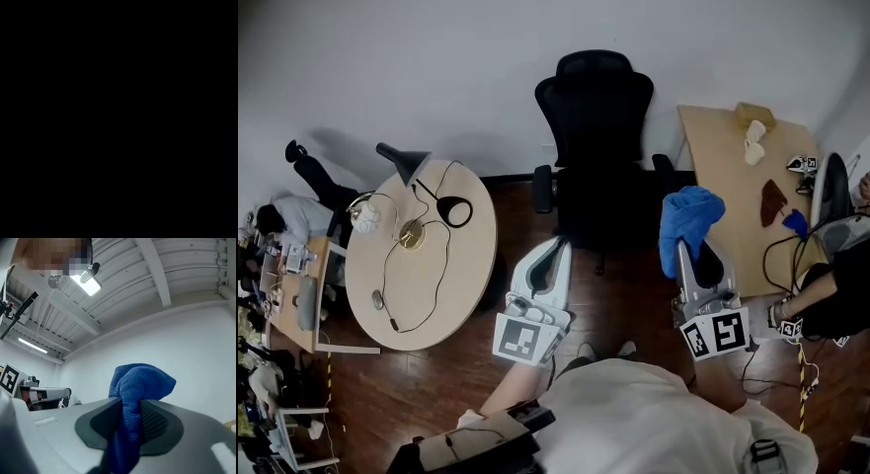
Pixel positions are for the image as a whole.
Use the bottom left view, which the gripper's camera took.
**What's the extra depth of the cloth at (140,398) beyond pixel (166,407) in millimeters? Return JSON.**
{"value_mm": 36}

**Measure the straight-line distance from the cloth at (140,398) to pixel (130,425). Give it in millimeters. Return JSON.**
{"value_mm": 40}

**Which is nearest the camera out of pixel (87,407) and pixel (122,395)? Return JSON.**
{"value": "pixel (87,407)"}

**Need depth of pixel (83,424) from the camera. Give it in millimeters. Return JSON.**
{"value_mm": 44}

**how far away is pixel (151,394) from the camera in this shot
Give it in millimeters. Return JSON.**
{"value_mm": 102}

